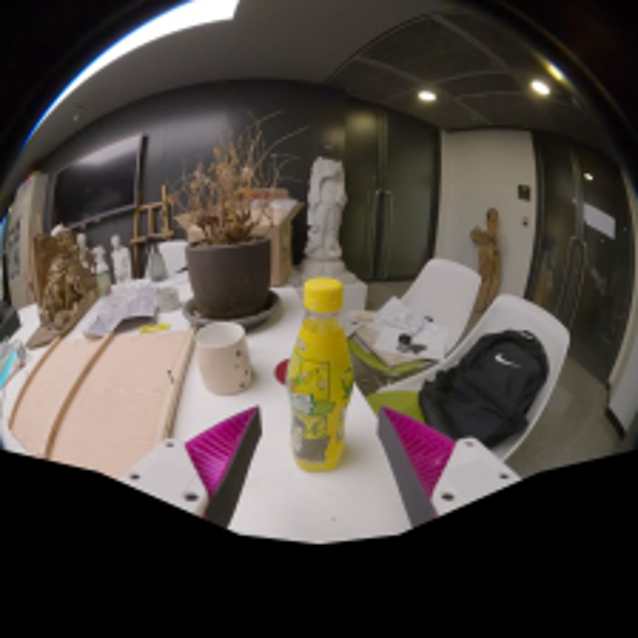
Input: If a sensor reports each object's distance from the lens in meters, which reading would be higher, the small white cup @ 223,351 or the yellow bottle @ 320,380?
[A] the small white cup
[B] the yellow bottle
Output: A
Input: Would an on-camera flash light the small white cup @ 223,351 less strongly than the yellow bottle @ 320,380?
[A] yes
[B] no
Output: A
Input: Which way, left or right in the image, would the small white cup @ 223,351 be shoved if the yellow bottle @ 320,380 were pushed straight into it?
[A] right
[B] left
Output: B
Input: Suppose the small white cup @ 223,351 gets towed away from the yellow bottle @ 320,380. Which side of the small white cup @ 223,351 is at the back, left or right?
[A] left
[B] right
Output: B
